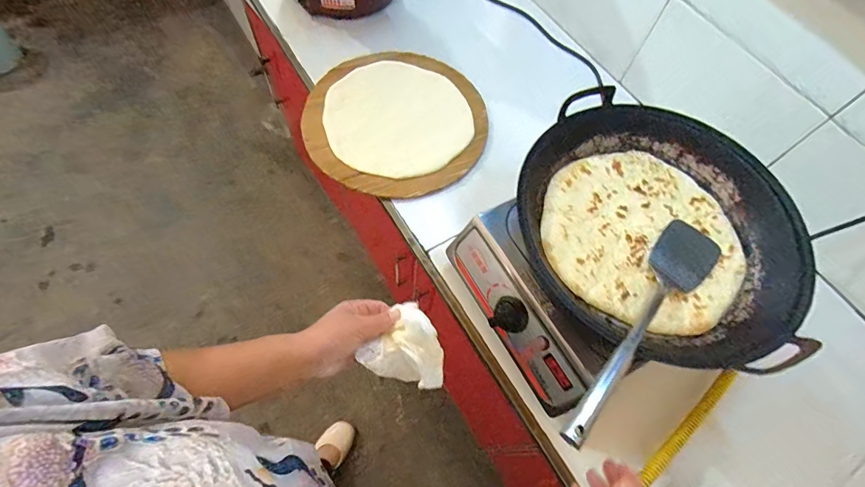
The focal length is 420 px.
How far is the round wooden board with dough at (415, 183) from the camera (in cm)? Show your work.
Opposite edges: (300, 125), (488, 125)
Real size ≈ 36.5 cm
Size in pixels = 488 - 300 = 188 px
Distance = focal length * real size / size in pixels = 420 * 36.5 / 188 = 81.5 cm
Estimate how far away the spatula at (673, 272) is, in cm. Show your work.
Opposite edges: (702, 232), (561, 436)
Real size ≈ 29.0 cm
Size in pixels = sqrt((702 - 561)^2 + (436 - 232)^2) = 248 px
Distance = focal length * real size / size in pixels = 420 * 29.0 / 248 = 49.1 cm
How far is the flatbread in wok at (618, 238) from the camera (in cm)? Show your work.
Opposite edges: (540, 242), (741, 244)
Real size ≈ 27.5 cm
Size in pixels = sqrt((741 - 540)^2 + (244 - 242)^2) = 201 px
Distance = focal length * real size / size in pixels = 420 * 27.5 / 201 = 57.5 cm
